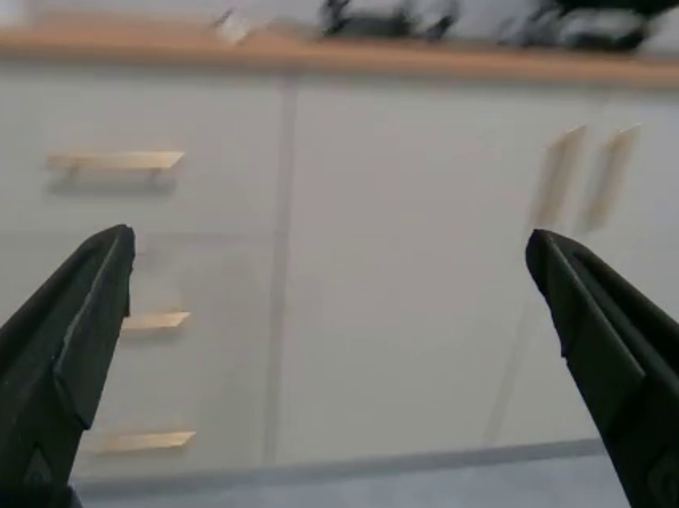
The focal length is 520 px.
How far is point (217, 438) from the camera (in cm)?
93.5
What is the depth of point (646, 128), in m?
0.784
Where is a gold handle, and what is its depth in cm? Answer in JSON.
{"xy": [622, 144], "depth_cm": 78.6}
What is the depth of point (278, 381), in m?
0.910
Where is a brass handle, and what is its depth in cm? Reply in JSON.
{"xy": [136, 160], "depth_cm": 65.7}
